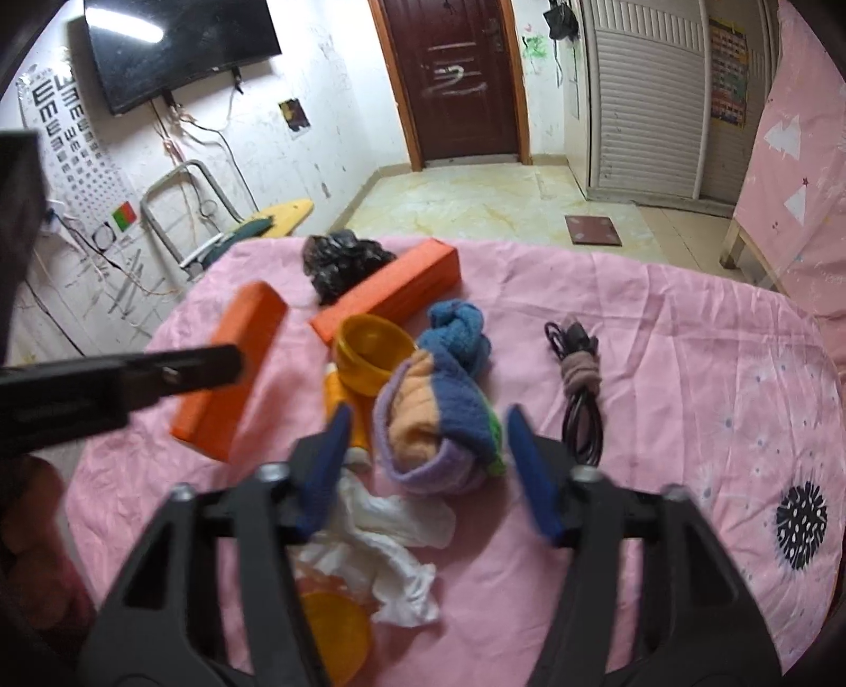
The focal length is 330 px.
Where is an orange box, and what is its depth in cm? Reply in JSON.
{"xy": [410, 282], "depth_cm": 17.7}
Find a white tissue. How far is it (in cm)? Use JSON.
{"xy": [368, 532], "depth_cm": 9.7}
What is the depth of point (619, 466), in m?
0.112
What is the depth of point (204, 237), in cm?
92.3
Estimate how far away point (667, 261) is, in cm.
122.0
